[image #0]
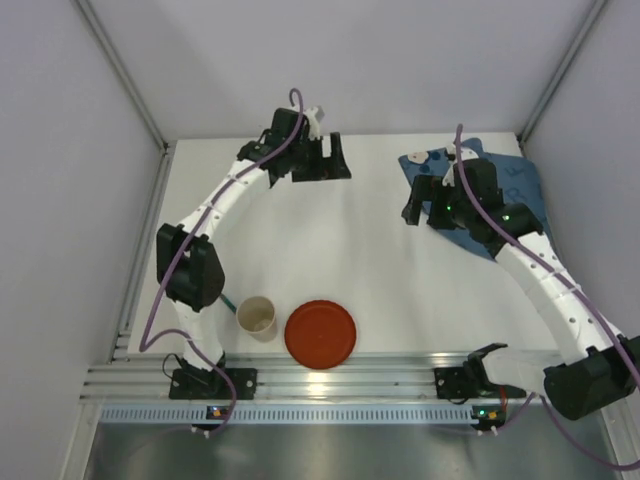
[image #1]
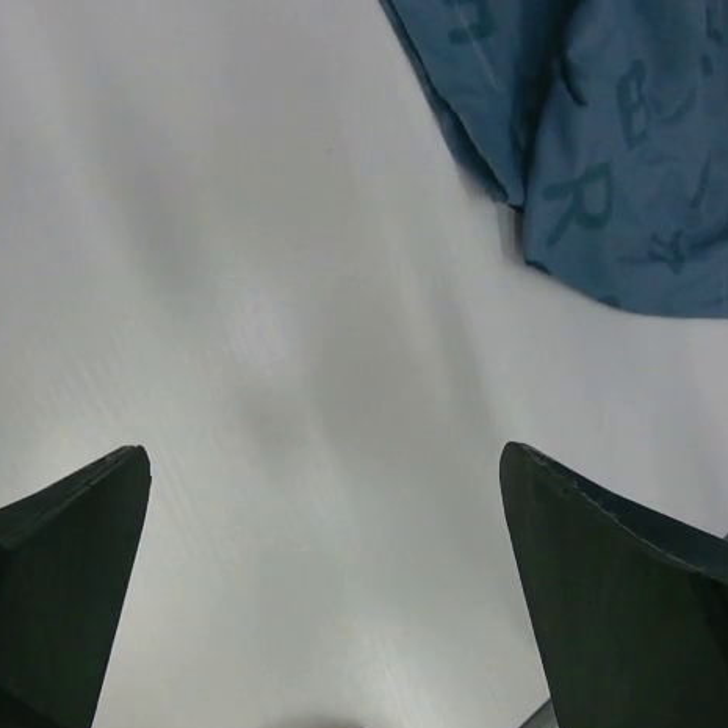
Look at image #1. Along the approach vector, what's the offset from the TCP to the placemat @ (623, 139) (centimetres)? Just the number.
33.1
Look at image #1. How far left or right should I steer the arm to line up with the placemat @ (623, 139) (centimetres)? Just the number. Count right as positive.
21.5
